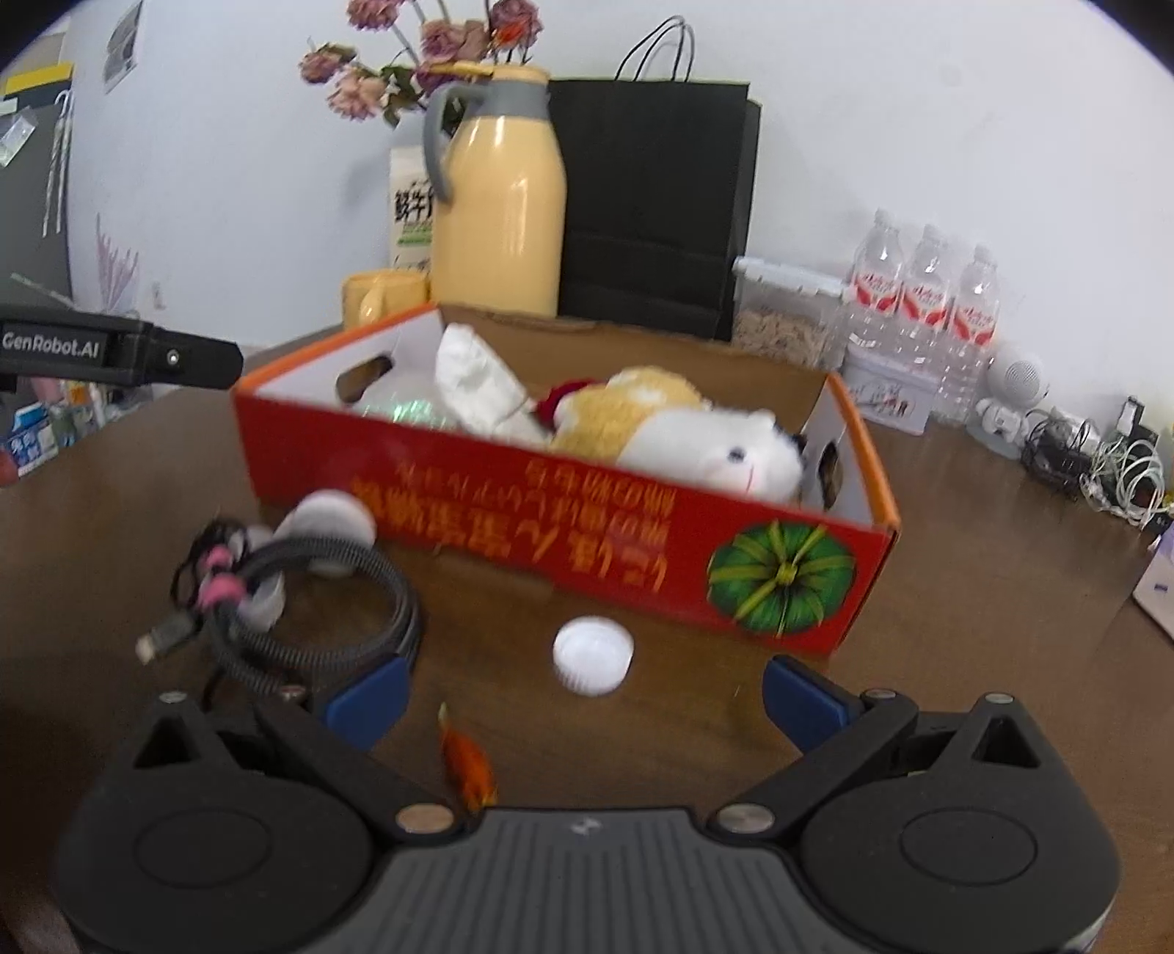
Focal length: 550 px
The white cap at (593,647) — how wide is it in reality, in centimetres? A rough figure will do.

3 cm

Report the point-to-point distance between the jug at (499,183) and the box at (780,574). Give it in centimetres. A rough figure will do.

44 cm

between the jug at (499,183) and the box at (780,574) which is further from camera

The jug

